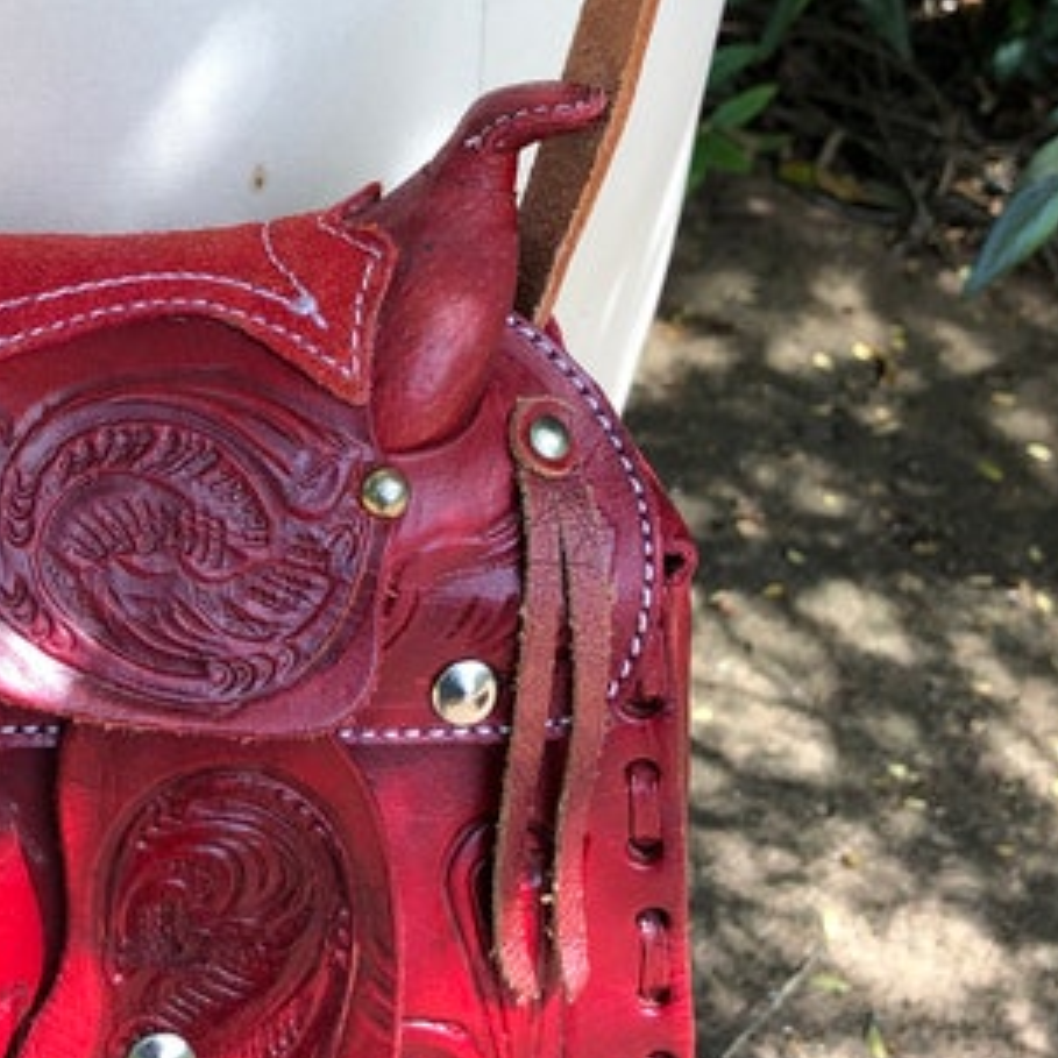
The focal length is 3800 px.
what is distance of the leather tassel at pixel column 539, row 654 to the camera
Answer in centimeters. about 77.2 cm
Please verify whether the lens is less than 190 cm from the point at column 260, row 759. (Y/N) Y
The point at column 539, row 1017: more than 60 cm from the lens or not? (Y/N) Y
What is the depth value of the point at column 298, row 721? Answer in centimeters. about 75.5 cm
what is distance of the point at column 214, row 707 to the camera
Answer in centimeters. about 75.5 cm
